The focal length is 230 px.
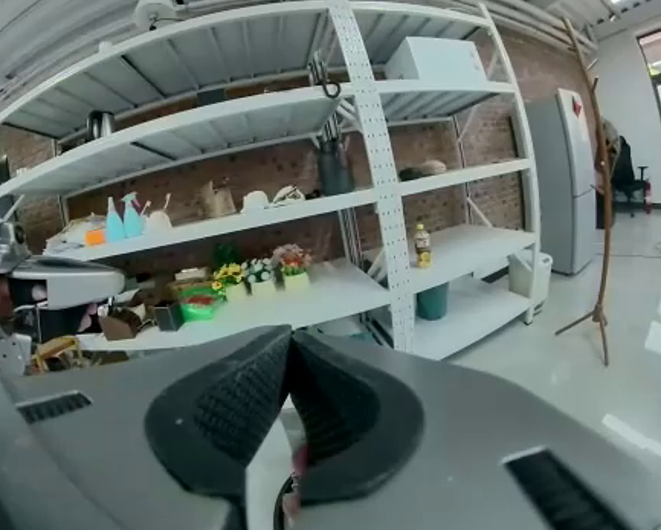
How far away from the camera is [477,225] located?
1.589 meters

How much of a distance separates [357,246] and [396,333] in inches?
24.86

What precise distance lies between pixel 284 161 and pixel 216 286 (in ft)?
2.806

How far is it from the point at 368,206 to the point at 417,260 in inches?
23.11

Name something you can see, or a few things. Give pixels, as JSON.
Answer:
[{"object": "vacuum cleaner", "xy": [289, 451]}]

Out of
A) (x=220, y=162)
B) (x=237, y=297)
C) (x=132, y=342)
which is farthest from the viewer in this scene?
(x=220, y=162)

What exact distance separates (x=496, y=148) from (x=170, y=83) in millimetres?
2546

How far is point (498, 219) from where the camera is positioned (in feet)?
6.154

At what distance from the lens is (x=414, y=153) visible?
150.2 centimetres

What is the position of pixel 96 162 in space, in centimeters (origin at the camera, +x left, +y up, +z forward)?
(103.3, 41.0, 64.5)

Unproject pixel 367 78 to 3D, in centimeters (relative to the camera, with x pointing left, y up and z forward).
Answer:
(-16.7, 70.1, 71.3)

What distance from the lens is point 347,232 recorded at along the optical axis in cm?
145.9

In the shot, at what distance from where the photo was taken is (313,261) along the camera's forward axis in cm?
155.2

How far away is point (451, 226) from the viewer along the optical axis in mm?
1742

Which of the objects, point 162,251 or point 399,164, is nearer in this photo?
point 162,251

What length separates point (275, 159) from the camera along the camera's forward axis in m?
1.302

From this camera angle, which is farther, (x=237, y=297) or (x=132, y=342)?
(x=237, y=297)

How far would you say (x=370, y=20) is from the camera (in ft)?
2.413
